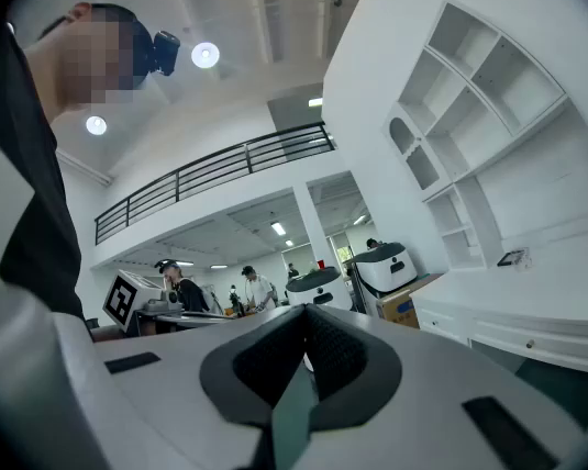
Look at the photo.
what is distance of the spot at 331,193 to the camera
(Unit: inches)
Estimated at 136 inches.
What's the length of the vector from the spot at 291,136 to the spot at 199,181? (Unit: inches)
My estimate is 76 inches.
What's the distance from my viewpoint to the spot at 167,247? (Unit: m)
About 3.59 metres.
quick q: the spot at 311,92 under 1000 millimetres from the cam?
no
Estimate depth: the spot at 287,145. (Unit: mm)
I'd estimate 2828 millimetres.
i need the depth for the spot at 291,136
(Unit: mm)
It's 2859 millimetres away.
